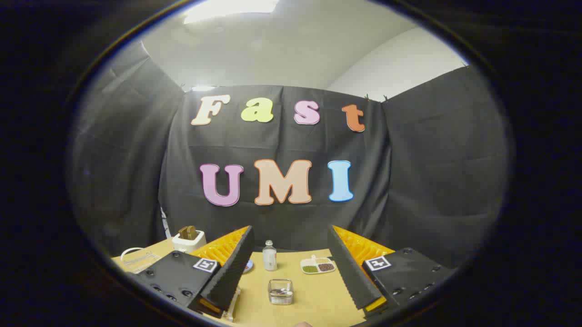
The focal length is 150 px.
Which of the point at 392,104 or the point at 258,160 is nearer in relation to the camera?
the point at 258,160

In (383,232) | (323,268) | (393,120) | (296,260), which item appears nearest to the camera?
(323,268)

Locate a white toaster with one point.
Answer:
(188, 244)

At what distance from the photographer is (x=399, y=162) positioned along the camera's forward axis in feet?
3.179

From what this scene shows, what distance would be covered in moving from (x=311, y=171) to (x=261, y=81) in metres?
2.604

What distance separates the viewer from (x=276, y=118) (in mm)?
1044

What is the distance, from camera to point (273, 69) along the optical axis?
83.23 inches

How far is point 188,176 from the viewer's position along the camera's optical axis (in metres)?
0.850

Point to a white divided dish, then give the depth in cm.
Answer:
(318, 265), 57.5 cm

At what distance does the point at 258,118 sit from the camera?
1032 millimetres

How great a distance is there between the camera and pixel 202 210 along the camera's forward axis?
816mm

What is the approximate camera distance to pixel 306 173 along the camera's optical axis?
3.130 feet

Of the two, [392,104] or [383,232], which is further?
[392,104]

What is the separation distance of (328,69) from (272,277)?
3.307 m

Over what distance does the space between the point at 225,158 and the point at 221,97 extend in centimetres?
68.8

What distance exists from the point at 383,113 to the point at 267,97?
1.104 m

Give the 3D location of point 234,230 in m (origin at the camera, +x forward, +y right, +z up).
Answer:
(0.818, -0.375, -0.440)

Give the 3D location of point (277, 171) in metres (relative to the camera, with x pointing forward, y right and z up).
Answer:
(0.935, -0.104, -0.014)

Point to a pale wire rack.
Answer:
(137,262)

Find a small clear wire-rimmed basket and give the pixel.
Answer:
(280, 291)

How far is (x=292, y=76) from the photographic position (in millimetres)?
2390

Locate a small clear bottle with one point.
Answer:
(270, 255)
